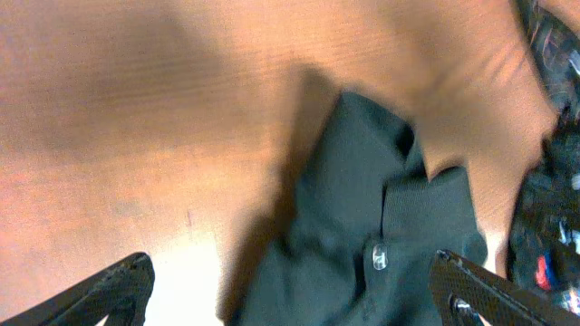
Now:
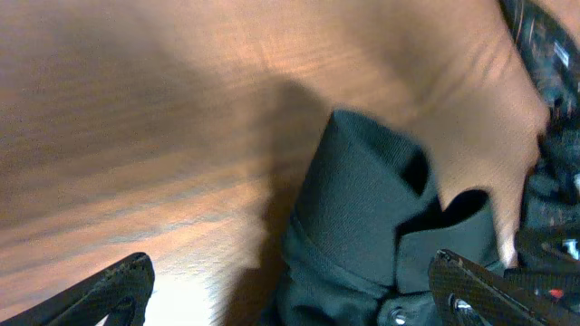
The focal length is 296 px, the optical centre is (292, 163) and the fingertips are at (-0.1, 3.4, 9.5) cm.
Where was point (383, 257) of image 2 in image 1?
[372, 206]
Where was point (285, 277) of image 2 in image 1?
[293, 217]
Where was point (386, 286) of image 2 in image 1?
[372, 229]
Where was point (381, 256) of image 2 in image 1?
[370, 205]
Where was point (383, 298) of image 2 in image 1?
[369, 238]
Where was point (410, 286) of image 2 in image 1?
[389, 229]
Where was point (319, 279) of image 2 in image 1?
[319, 219]
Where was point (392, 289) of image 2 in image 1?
[377, 232]
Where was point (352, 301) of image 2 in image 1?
[344, 237]
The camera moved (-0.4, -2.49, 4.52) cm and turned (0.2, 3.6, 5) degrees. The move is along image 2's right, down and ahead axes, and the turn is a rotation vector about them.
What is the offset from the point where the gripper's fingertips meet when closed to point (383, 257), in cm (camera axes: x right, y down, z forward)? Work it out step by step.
Match in image 1: (372, 206)
Lens distortion: small
With the camera's turn undone = (372, 206) rotated by (-0.2, -3.6, -5) degrees = (356, 200)
Parallax in y = 200 - 257 = -57 px
Pixels from centre = 200 - 163 = 37 px
Depth = (focal length · move down - pixels from centre · move ahead) / parallax = (296 · (-2.49) - 37 · 4.52) / (-57) = (-737.04 - 167.24) / (-57) = -904.28 / (-57) = 15.9 cm
Right of the camera = (x - centre x) · depth / focal length = (383 - 292) · 15.9 / 296 = 4.9 cm
Down from the camera = (y - centre y) · depth / focal length = (257 - 163) · 15.9 / 296 = 5.0 cm
From the fingertips = (right, down, depth) - fingertips = (4.9, 5.0, 15.9) - (-0.1, 3.4, 9.5) = (5.0, 1.6, 6.4) cm
Would closing now pinch that exact spot? no
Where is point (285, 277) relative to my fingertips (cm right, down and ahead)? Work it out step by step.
Match in image 1: (293, 217)
Lens distortion: small
With the camera's turn undone = (293, 217) rotated by (-0.2, -3.6, -5) degrees = (279, 219)
Parallax in y = 219 - 277 = -58 px
Pixels from centre = 219 - 163 = 56 px
Depth = (focal length · move down - pixels from centre · move ahead) / parallax = (296 · (-2.49) - 56 · 4.52) / (-58) = (-737.04 - 253.12) / (-58) = -990.16 / (-58) = 17.1 cm
Right of the camera = (x - centre x) · depth / focal length = (285 - 292) · 17.1 / 296 = -0.4 cm
Down from the camera = (y - centre y) · depth / focal length = (277 - 163) · 17.1 / 296 = 6.6 cm
From the fingertips = (right, down, depth) - fingertips = (-0.4, 6.6, 17.1) - (-0.1, 3.4, 9.5) = (-0.3, 3.2, 7.6) cm
Would closing now pinch that exact spot? no
